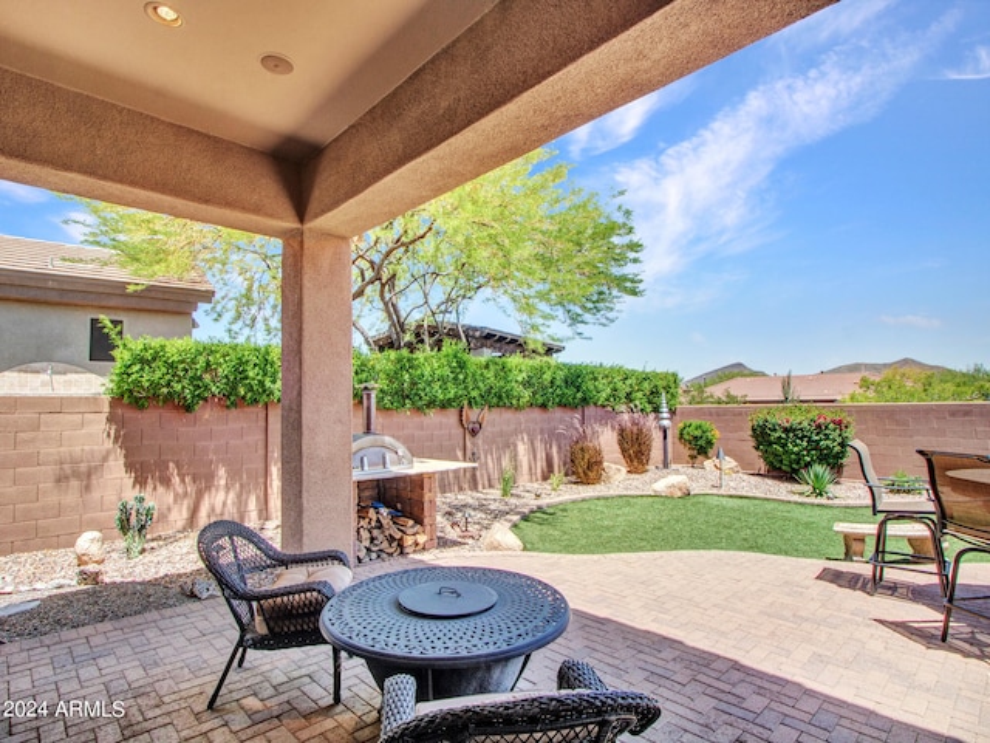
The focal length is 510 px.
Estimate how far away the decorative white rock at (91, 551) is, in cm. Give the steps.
Endpoints: (89, 530), (89, 565)
Physical size ≈ 31.6 cm
Size in pixels = 565 - 530 = 35 px
Depth = focal length * physical size / size in pixels = 510 * 31.6 / 35 = 460.5 cm
